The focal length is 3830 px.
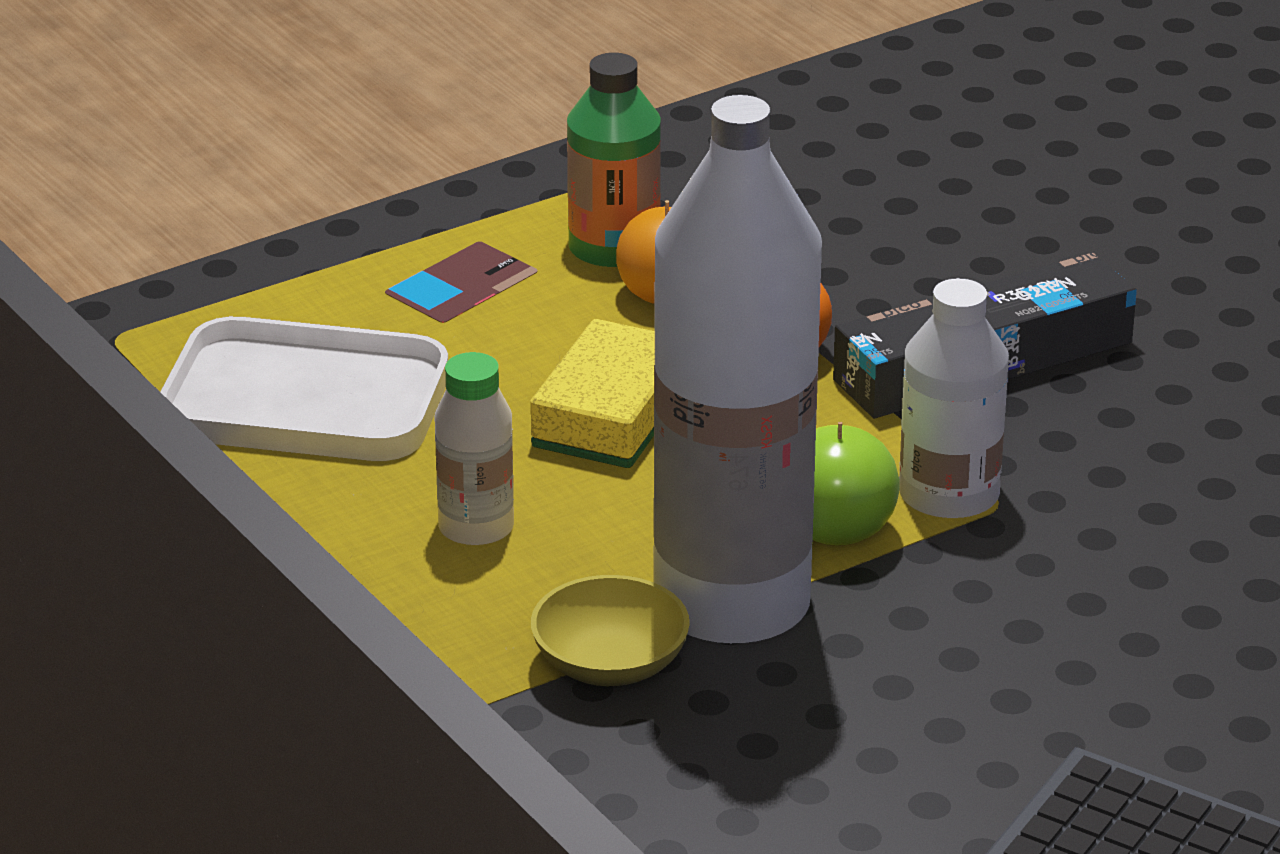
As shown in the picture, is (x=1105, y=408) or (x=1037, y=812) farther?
(x=1105, y=408)

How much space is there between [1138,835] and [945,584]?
0.254 m

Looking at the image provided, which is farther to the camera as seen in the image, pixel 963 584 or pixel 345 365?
pixel 345 365

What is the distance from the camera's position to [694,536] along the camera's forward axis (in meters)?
2.078

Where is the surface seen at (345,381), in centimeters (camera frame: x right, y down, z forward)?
(-17.9, -2.8, 232.5)

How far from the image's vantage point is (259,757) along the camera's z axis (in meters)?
1.445

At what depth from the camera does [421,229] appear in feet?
8.144

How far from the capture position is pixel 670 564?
2.102 meters

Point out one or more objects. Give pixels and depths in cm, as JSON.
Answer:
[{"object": "bowl", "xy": [610, 629], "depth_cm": 211.4}, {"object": "bottle", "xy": [953, 407], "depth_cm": 216.9}]

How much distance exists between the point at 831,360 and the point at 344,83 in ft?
5.736

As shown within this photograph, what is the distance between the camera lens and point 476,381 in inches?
84.06

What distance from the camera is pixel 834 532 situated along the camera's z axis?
2.159 m

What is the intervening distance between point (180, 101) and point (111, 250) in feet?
0.991

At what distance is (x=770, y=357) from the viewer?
79.18 inches

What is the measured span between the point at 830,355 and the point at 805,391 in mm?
317

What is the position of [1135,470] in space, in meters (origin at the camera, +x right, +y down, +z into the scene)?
(0.291, 0.026, 2.253)

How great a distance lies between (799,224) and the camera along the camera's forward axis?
6.551ft

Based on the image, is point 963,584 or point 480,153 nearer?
point 963,584
